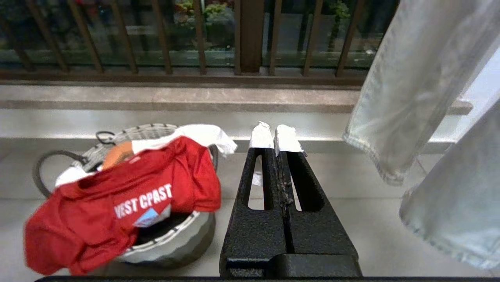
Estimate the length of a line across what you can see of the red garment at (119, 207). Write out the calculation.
Physical span ≈ 40.2 cm
Opposite edges: (25, 253), (211, 163)
Span in the image = sqrt((211 - 25)^2 + (253 - 163)^2) = 207 px
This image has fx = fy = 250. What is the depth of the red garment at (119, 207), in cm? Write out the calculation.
Depth = focal length * physical span / span in the image = 250 * 40.2 / 207 = 48.6 cm
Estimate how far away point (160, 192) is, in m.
0.51
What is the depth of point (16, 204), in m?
0.89
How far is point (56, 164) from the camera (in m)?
1.02
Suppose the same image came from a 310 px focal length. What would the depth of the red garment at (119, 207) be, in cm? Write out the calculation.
Depth = focal length * physical span / span in the image = 310 * 40.2 / 207 = 60.2 cm
